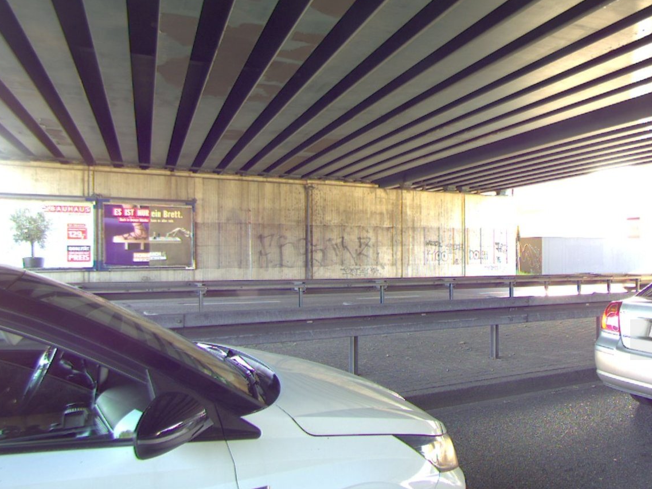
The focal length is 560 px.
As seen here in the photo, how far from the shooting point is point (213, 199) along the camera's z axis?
2586 centimetres

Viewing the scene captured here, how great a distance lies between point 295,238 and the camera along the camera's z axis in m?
27.5

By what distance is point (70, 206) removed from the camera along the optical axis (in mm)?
23344

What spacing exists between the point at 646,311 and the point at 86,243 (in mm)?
22737

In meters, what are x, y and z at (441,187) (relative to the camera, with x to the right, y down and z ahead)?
(6.58, -3.14, 31.64)

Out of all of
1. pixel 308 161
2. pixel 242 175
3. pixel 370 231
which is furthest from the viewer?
pixel 370 231

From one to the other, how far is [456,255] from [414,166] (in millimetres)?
5771

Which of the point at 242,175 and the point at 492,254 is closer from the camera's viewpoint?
the point at 242,175

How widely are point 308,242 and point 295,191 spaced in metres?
2.46

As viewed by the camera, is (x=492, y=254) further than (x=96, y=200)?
Yes

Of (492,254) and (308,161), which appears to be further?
(492,254)

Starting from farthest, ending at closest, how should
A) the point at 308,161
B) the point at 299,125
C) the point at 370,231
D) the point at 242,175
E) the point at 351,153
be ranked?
the point at 370,231 > the point at 242,175 > the point at 308,161 > the point at 351,153 > the point at 299,125

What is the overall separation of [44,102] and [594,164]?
22071 millimetres

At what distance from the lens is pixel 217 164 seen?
86.6ft

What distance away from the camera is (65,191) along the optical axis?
2273 centimetres

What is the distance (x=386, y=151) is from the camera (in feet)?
72.8

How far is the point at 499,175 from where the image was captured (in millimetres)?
29261

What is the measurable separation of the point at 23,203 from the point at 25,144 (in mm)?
2409

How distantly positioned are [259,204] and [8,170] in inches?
390

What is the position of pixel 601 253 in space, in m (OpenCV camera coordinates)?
(19.16, 0.57, 37.84)

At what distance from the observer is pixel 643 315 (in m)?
4.43

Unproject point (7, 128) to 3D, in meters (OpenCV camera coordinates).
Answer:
(-9.88, -3.49, 18.57)

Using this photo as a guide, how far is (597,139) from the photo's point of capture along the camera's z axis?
19.9m
